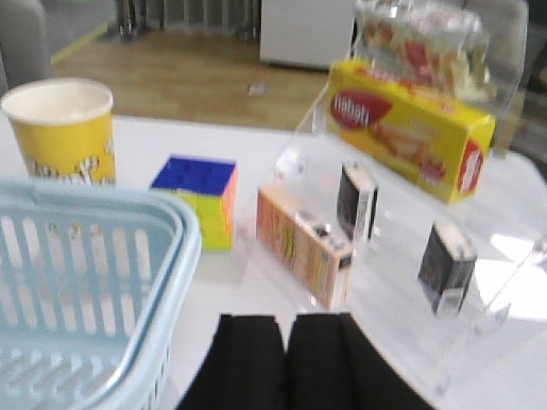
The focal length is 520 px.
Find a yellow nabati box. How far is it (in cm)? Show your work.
Position in the image: (431, 138)
Endpoints: (387, 166), (420, 87)
Size in pixels = sqrt((420 - 387)**2 + (166 - 87)**2) = 86 px
Physical size ~ 8.5 cm
Distance from the camera = focal length * physical size / size in pixels = 520 * 8.5 / 86 = 51.4 cm
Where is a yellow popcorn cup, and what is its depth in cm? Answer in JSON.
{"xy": [51, 152], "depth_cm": 57.9}
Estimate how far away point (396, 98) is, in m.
0.51
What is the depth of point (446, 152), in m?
0.48
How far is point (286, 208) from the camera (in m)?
0.59
